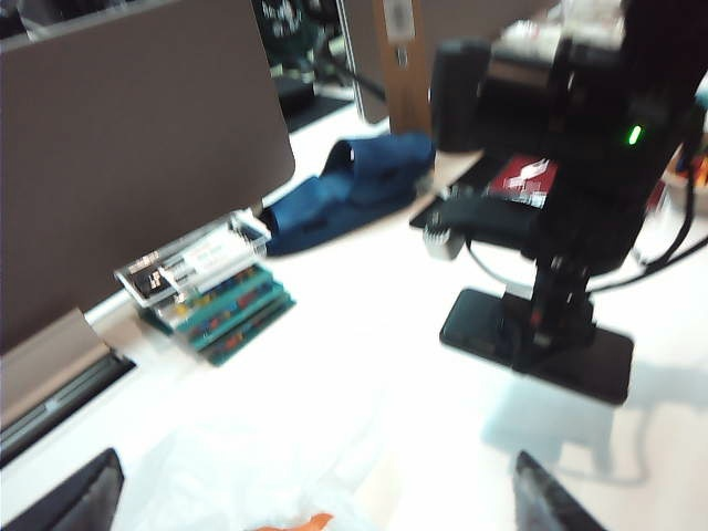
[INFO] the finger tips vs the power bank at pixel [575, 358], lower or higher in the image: lower
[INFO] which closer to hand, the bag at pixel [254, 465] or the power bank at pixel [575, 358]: the power bank
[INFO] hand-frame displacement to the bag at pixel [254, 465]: left by 3.6 inches, down by 11.6 inches, forward by 9.6 inches
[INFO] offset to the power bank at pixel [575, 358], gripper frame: right by 6.4 inches, down by 6.3 inches, forward by 9.0 inches
